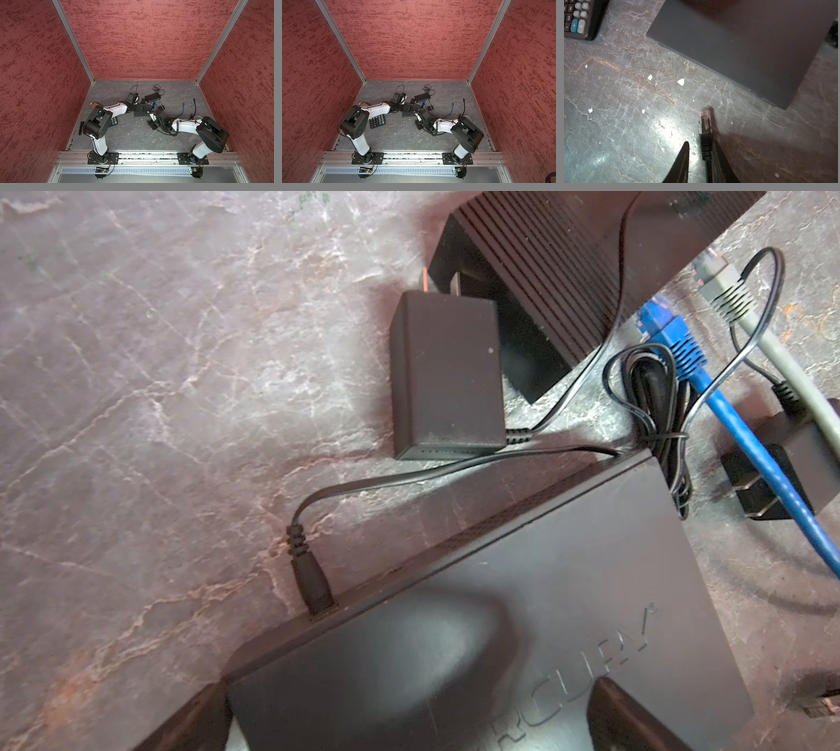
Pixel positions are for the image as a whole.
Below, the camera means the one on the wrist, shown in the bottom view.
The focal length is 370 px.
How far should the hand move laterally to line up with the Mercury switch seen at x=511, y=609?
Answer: right 33 millimetres
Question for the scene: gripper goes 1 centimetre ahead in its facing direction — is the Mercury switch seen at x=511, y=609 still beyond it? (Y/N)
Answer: Y
